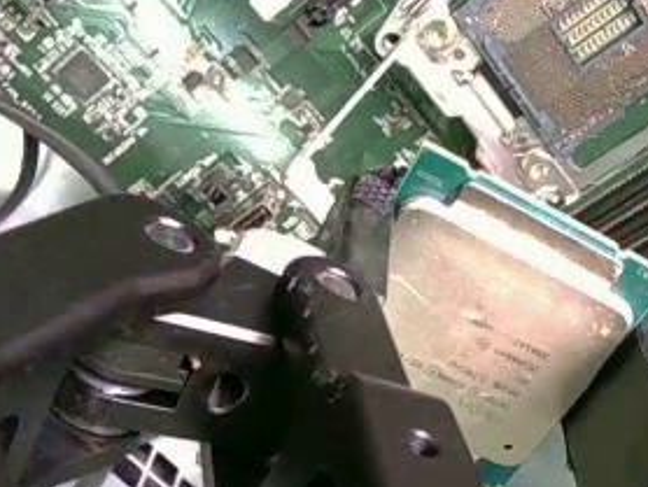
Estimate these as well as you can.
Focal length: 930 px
The surface at [40, 280] lies at roughly 10 centimeters from the camera.
In camera coordinates, the cpu at [497, 320] has a depth of 15 centimeters.
The surface at [513, 194] and the cpu at [497, 320] are 2 centimeters apart.
In the real scene, the surface at [138, 33] and the surface at [40, 280] are separated by 18 centimeters, point to point.
As the crow flies, the surface at [322, 185] to the surface at [341, 17] is 5 centimeters.
The surface at [138, 33] sits 26 centimeters from the camera.
In camera coordinates, the surface at [299, 366] has a depth of 11 centimeters.
The camera sees the surface at [341, 17] at a depth of 25 centimeters.
